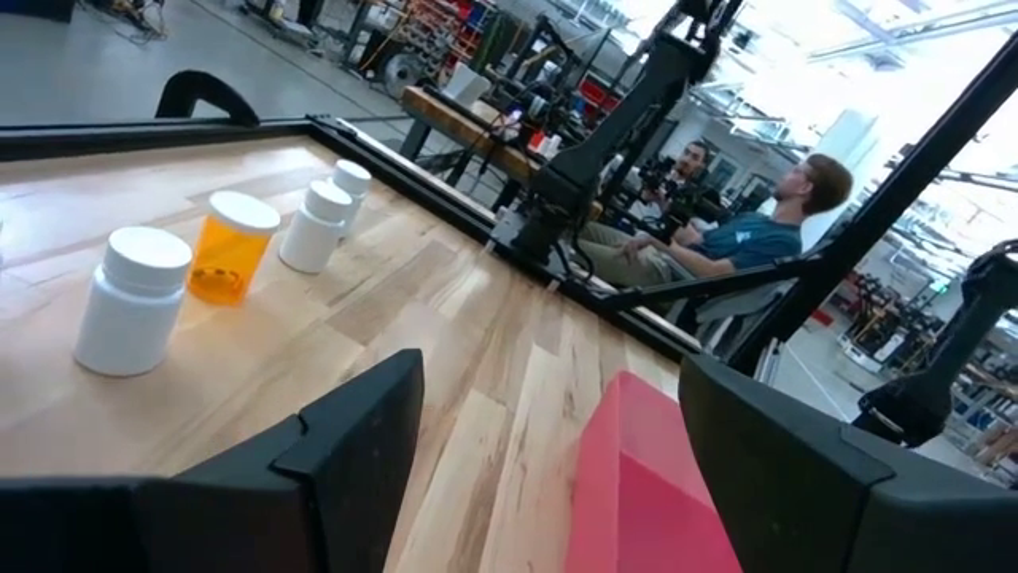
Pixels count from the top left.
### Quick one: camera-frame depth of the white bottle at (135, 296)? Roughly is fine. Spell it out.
Ten inches.

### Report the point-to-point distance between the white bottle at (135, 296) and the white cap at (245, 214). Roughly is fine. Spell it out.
Four inches.

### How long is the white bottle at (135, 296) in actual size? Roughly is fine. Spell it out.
Three inches.

